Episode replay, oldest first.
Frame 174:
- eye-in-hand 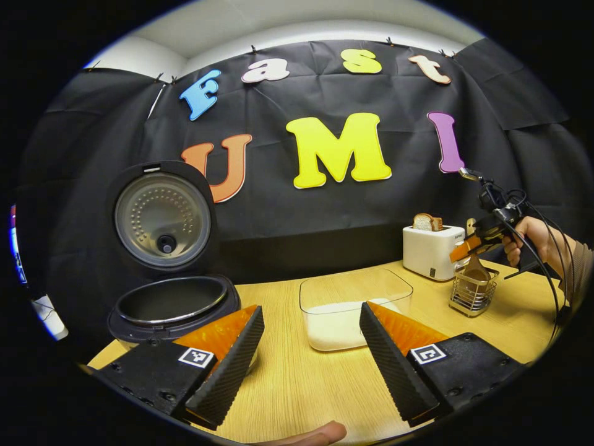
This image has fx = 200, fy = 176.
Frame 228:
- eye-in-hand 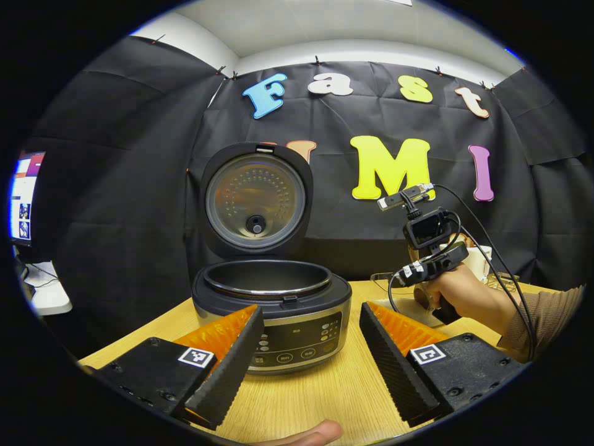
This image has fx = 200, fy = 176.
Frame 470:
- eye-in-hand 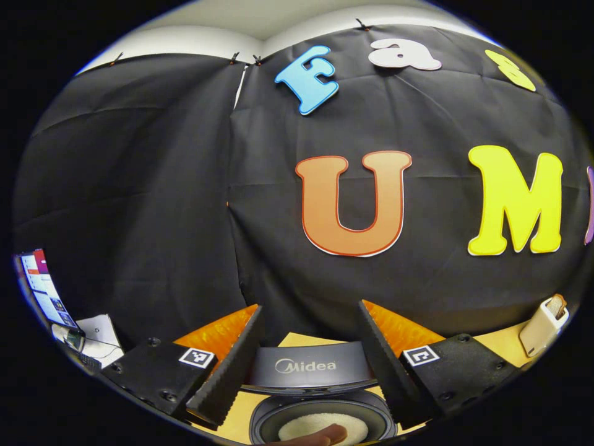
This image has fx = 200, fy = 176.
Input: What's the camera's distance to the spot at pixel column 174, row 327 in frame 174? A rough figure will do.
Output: about 154 mm
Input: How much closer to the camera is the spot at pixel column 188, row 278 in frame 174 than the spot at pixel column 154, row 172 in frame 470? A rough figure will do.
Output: 195 mm
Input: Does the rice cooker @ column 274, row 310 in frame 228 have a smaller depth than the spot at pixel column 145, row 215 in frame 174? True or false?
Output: true
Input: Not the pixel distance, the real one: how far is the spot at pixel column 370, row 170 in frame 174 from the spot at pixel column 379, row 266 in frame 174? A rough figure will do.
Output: about 381 mm
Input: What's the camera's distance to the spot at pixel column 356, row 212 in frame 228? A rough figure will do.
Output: about 675 mm
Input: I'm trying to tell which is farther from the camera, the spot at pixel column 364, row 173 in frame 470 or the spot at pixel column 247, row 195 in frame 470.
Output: the spot at pixel column 247, row 195 in frame 470
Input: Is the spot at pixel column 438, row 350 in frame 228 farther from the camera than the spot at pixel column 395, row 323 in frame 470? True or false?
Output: false
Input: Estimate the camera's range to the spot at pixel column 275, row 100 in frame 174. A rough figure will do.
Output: about 635 mm
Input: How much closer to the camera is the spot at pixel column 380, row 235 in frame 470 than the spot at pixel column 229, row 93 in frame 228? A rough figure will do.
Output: 392 mm
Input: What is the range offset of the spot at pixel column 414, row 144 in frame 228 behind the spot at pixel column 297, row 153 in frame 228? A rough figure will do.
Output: about 284 mm
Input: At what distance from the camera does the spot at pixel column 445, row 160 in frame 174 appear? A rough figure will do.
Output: about 523 mm
